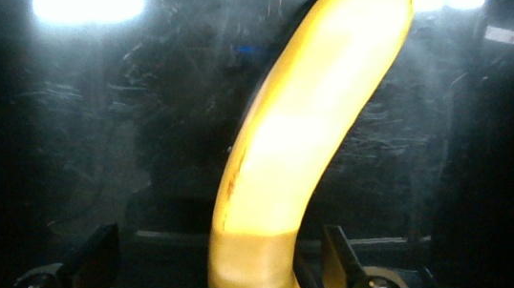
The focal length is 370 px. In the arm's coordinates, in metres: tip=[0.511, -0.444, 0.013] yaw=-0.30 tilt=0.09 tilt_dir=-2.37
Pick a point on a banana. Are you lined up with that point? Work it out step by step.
Banana: at (347, 42)
Going straight down, the gripper lands at: (219, 247)
Offset right in the image ~ 0.047 m
Offset up in the image ~ 0.089 m
Image right, in the arm's axes = (cos(yaw), sin(yaw)) = (cos(-0.30), sin(-0.30)) = (0.955, -0.296)
Image up, in the arm's axes = (-sin(yaw), cos(yaw)) = (0.296, 0.955)
Move = offset right * image right + offset up * image up = 0.047 * (0.955, -0.296) + 0.089 * (0.296, 0.955) = (0.071, 0.071) m
Goal = tip + move = (0.511, -0.444) + (0.071, 0.071) = (0.582, -0.373) m
Distance to move = sqrt(0.071**2 + 0.071**2) = 0.100 m
Lined up (within 0.02 m)? 0.100 >= 0.02, so no
